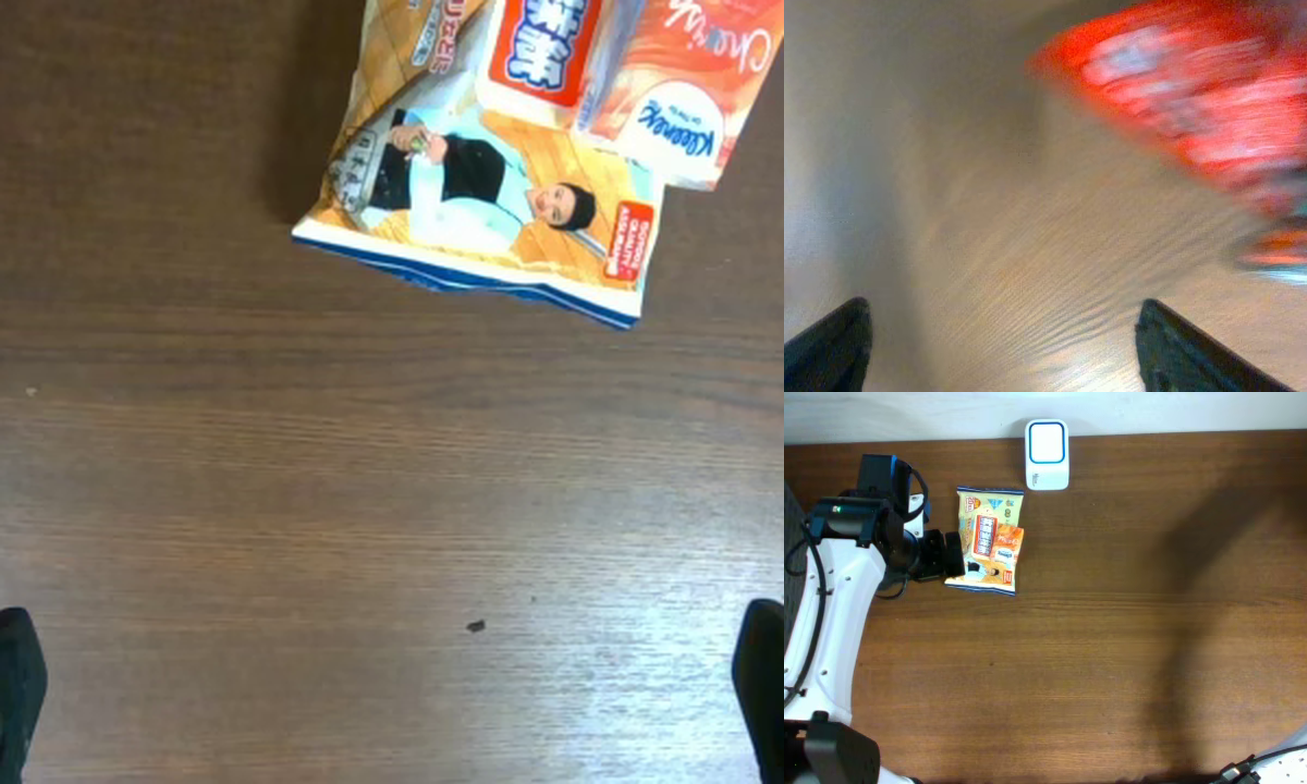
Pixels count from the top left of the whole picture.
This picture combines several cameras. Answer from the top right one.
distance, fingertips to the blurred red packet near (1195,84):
0.12 metres.
